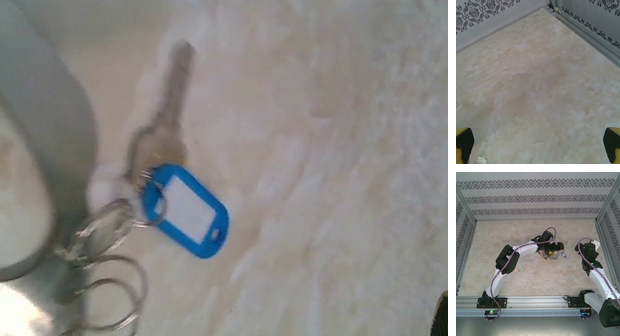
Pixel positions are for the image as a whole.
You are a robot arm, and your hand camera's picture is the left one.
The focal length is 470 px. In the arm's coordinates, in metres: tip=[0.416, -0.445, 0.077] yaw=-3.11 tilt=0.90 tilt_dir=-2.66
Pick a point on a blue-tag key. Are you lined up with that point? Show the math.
Blue-tag key: pixel (182, 208)
Going straight down, the gripper lands at: (50, 248)
Offset right in the image ≈ 0.051 m
Offset up in the image ≈ 0.002 m
Image right, in the arm's axes = (cos(yaw), sin(yaw)) = (cos(-3.11), sin(-3.11)) = (-1.000, -0.032)
Image up, in the arm's axes = (-sin(yaw), cos(yaw)) = (0.032, -1.000)
Move = offset right · image right + offset up · image up = 0.051 · (-1.000, -0.032) + 0.002 · (0.032, -1.000) = (-0.051, -0.004) m
New position = tip + move = (0.416, -0.445) + (-0.051, -0.004) = (0.365, -0.449) m
Distance to move = √((-0.051)² + (-0.004)²) = 0.051 m
Lined up (within 0.02 m)? 0.051 ≥ 0.02, so no
